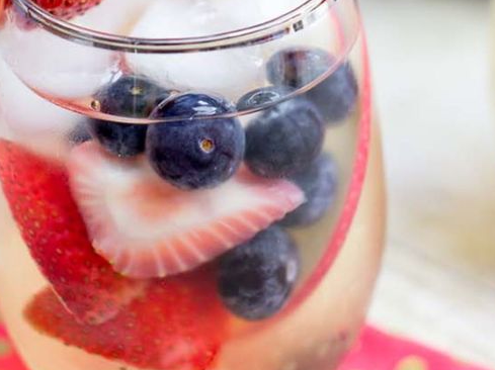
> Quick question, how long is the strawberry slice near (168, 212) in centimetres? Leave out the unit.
4.3
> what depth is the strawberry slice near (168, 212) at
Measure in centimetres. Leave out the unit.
51.1
